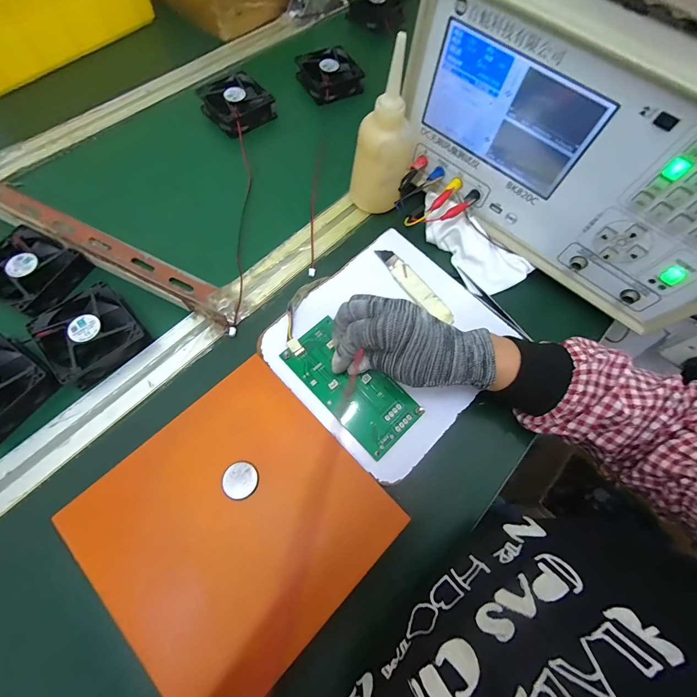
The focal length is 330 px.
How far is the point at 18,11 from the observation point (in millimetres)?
420

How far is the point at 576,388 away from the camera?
273mm

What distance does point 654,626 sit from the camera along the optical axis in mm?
170

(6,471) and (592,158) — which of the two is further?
(592,158)

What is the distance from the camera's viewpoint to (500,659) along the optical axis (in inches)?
7.19

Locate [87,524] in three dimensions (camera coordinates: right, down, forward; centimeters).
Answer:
(-20.5, 13.8, 25.9)

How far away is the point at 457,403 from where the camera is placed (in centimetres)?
31.5

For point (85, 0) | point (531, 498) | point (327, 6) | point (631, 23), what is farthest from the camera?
point (531, 498)

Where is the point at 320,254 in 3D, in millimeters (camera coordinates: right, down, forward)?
(-33, -109, 382)

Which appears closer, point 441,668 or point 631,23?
point 441,668

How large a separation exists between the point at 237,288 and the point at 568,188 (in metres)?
0.406

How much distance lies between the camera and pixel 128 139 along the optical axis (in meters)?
0.442

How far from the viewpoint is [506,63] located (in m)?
0.276

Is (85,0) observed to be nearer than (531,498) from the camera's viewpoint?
Yes

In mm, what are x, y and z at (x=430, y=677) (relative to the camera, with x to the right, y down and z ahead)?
(48, 195, 195)

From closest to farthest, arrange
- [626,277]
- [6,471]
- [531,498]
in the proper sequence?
1. [6,471]
2. [626,277]
3. [531,498]

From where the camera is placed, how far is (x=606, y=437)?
0.290 m

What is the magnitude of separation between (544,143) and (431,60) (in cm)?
13.4

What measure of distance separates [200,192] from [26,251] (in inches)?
8.69

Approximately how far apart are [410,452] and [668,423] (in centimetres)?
21.0

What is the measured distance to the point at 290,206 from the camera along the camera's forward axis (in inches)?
21.48

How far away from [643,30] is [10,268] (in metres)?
0.582

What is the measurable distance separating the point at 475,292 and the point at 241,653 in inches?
15.09
